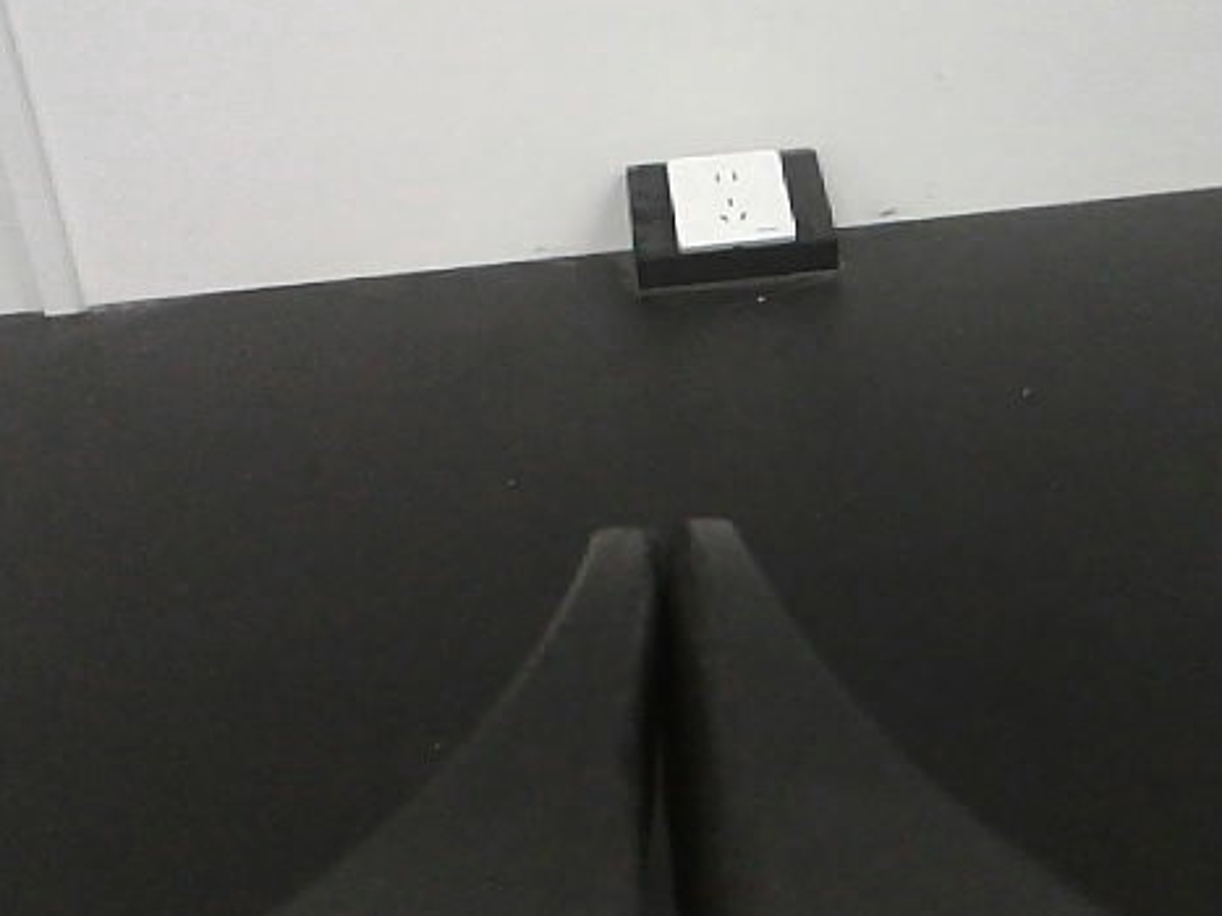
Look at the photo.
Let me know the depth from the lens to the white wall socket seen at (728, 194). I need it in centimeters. 93.8 cm
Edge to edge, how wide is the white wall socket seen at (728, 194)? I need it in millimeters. 84 mm
